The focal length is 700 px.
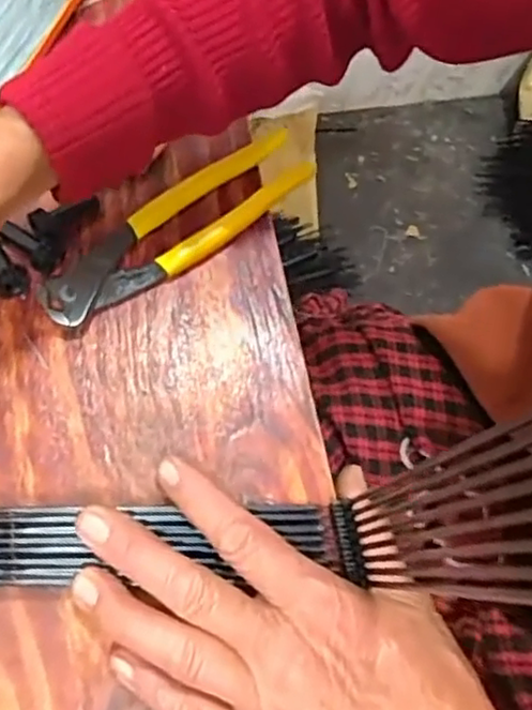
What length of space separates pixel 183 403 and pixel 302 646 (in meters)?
0.116

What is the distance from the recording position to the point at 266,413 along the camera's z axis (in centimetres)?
34.8

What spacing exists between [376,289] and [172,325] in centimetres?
88.9

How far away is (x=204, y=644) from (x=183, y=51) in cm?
23.2

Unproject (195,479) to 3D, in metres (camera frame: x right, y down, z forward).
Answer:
(-0.031, 0.053, 0.315)

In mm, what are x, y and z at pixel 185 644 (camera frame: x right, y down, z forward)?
(-32, 110, 287)

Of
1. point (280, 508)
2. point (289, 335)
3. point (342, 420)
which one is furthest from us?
point (342, 420)

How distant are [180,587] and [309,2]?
0.783 feet

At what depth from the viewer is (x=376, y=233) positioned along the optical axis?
4.085 ft

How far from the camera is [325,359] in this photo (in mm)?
568

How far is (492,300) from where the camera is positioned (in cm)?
59.4

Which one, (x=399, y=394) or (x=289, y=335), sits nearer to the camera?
(x=289, y=335)

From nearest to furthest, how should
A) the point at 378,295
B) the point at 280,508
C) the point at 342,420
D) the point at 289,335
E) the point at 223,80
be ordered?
the point at 223,80 < the point at 280,508 < the point at 289,335 < the point at 342,420 < the point at 378,295

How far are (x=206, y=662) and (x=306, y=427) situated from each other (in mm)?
113

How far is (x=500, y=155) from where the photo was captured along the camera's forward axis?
124.0 cm

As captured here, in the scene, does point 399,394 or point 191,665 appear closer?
point 191,665

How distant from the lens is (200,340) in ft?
1.166

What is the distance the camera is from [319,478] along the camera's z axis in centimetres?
34.2

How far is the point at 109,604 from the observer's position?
290 mm

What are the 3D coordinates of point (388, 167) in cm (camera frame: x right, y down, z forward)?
(23.0, -35.5, 129.8)

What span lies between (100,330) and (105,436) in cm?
5.4

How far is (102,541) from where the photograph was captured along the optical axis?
30.0 centimetres

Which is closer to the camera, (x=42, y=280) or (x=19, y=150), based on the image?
(x=19, y=150)
